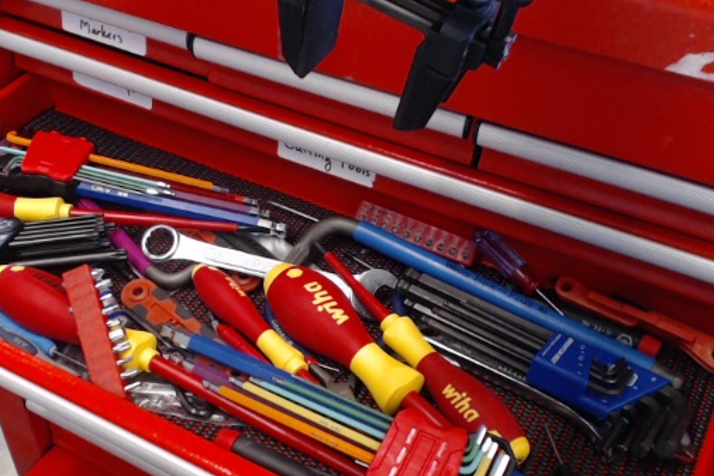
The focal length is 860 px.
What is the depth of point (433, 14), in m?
0.296
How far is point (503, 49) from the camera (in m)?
0.289
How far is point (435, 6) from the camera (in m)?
0.297
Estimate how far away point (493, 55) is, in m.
0.292
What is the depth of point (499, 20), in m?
0.285
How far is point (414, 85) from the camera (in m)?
0.308
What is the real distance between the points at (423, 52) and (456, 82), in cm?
3.3
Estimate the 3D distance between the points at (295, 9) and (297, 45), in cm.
1.8
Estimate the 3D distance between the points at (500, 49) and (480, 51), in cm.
0.7
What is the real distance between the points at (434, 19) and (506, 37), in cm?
2.6
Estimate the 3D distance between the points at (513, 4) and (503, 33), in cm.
1.3
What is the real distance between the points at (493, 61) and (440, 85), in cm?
2.0
